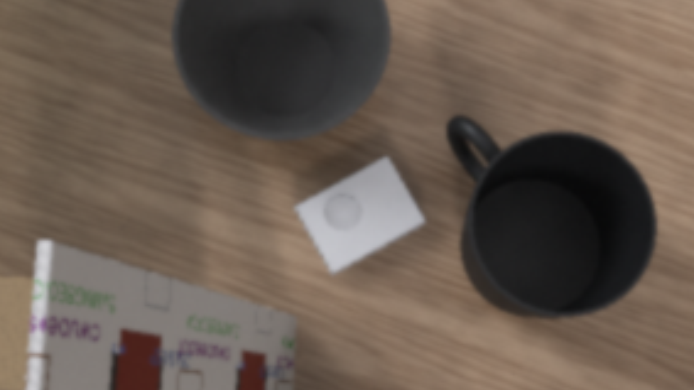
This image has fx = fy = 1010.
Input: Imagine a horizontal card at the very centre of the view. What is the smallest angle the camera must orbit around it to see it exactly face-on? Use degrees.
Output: 12
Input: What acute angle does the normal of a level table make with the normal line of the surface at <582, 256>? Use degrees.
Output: 0
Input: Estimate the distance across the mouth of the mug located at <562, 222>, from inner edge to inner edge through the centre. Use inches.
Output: 4
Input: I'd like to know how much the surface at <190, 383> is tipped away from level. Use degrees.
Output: 73
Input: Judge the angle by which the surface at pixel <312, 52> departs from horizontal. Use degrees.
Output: 0
